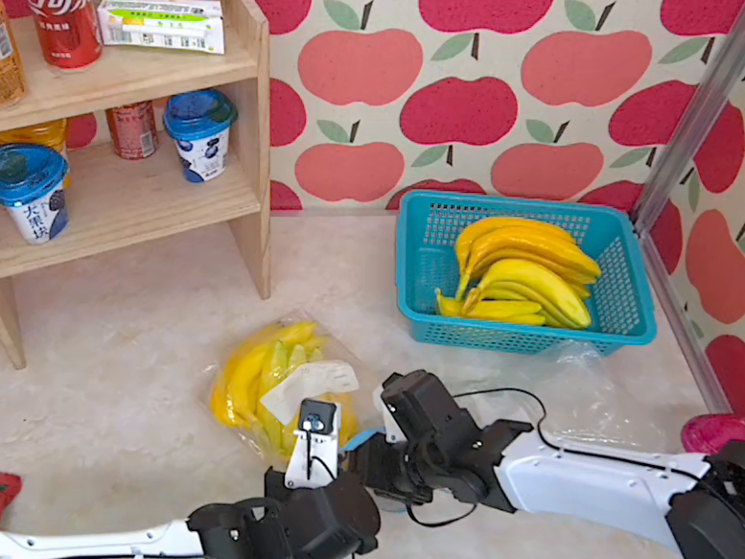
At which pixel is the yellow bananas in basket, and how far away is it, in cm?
(544, 302), 103.7 cm
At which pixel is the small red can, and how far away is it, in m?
(133, 132), 0.961 m
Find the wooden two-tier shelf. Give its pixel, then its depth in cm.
(128, 152), 98.8 cm
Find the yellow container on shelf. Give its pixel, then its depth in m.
(52, 132), 0.892 m
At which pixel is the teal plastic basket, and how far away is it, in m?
(516, 273), 1.041 m
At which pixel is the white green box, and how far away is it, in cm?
(127, 21), 78.3 cm
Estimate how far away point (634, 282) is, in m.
1.009
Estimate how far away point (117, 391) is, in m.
1.010
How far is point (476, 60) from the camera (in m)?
1.057
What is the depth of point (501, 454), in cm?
64.5
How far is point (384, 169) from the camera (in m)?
1.207
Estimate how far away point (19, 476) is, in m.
0.920
